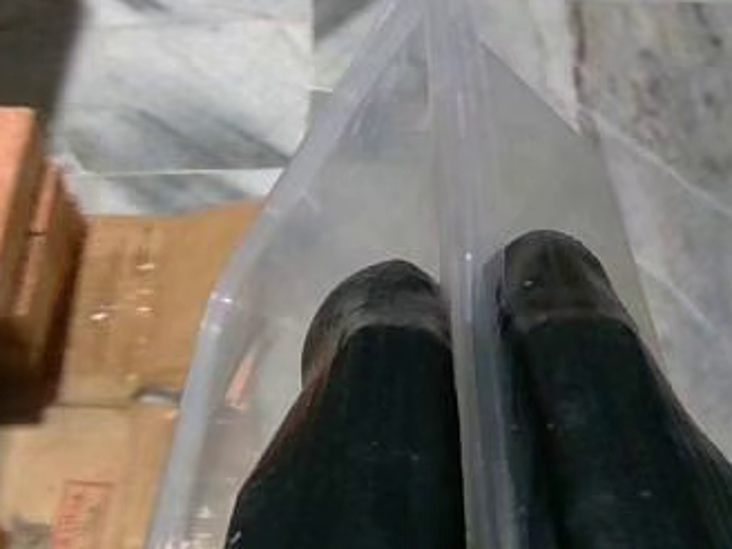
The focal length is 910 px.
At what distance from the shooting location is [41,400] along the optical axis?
0.91 metres

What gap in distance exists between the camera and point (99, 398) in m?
0.91

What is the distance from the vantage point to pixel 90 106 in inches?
44.44

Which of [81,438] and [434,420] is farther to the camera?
[81,438]

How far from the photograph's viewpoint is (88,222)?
3.345 ft

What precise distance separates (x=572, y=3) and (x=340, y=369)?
4.312 feet

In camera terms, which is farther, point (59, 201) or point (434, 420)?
point (59, 201)

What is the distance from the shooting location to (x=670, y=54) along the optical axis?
48.71 inches

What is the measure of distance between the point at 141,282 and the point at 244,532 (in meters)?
0.95

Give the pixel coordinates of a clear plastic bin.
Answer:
(266, 333)

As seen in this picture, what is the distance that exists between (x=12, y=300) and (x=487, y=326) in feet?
2.66

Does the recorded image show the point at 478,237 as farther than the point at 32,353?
No

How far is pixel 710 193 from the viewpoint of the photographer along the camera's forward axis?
3.613 feet

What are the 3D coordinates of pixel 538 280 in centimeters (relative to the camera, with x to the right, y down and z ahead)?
(1.6, 0.0, 8.1)

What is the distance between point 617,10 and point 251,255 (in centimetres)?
126.2

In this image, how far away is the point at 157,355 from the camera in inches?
36.91

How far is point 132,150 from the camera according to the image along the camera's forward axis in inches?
43.03

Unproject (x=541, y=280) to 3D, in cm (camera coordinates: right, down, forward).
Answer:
(1.6, 0.0, 8.0)
